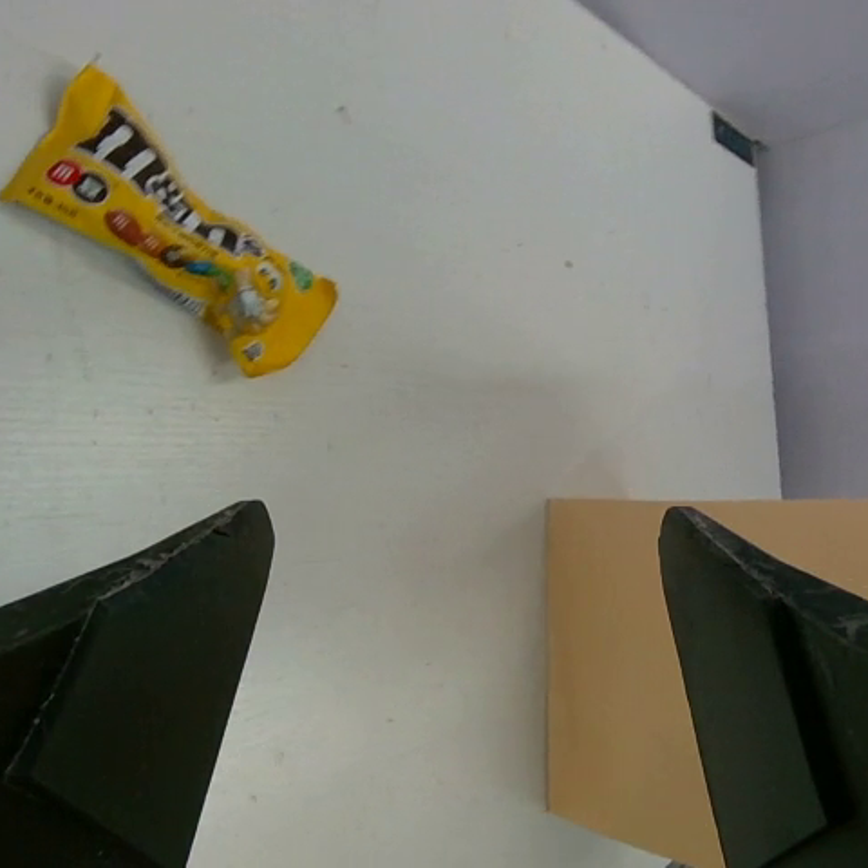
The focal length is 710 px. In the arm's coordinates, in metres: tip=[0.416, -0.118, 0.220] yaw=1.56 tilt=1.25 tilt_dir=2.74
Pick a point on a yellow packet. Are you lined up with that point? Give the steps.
Yellow packet: pixel (165, 225)
Spot straight below the gripper: (101, 545)
Offset right in the picture ≈ -0.002 m
Offset up in the picture ≈ 0.123 m
Picture right, in the arm's axes = (cos(yaw), sin(yaw)) = (cos(1.56), sin(1.56)) = (0.011, 1.000)
Picture up, in the arm's axes = (-sin(yaw), cos(yaw)) = (-1.000, 0.011)
Move = offset right × picture right + offset up × picture up = -0.002 × (0.011, 1.000) + 0.123 × (-1.000, 0.011) = (-0.123, -0.001) m
New position = tip + move = (0.416, -0.118) + (-0.123, -0.001) = (0.293, -0.119) m
Distance to move = √((-0.123)² + (-0.001)²) = 0.123 m
Lined up (within 0.02 m)? 0.123 ≥ 0.02, so no
